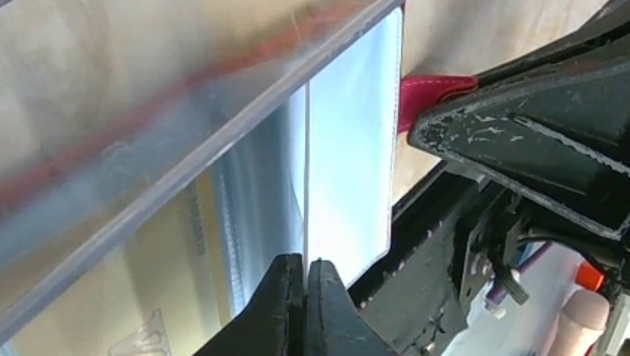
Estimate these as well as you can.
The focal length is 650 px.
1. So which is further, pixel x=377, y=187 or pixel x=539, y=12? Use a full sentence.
Between pixel x=377, y=187 and pixel x=539, y=12, the one lying at greater depth is pixel x=539, y=12.
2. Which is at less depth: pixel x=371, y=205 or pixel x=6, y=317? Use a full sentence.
Of pixel x=371, y=205 and pixel x=6, y=317, the shallower in depth is pixel x=6, y=317.
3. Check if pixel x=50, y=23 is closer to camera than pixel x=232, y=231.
yep
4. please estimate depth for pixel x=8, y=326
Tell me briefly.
By my estimate, pixel x=8, y=326 is 12.8 centimeters from the camera.
